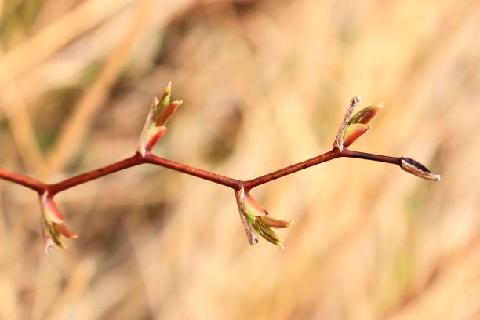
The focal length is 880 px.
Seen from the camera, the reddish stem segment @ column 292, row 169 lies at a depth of 21.2 centimeters.
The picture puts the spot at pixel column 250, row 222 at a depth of 22.9 centimeters.
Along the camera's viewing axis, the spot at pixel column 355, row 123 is 22.6 centimeters out.
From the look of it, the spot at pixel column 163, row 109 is 23.8 centimeters from the camera.
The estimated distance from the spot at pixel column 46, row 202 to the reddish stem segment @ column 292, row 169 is 7.2 centimeters.
